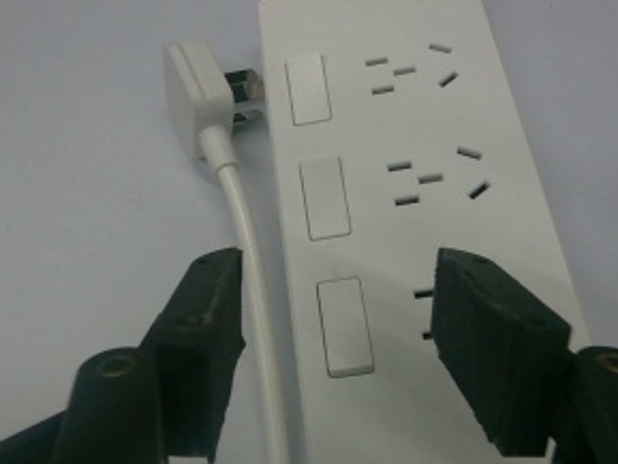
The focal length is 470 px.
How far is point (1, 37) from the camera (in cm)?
23.8
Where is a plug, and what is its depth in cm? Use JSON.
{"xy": [204, 90], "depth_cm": 16.7}
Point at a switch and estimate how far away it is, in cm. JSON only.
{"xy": [345, 334], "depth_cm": 14.2}
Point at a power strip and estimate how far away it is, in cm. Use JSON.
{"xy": [405, 174], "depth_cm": 15.5}
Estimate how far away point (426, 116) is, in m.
0.160
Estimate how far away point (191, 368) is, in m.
0.071
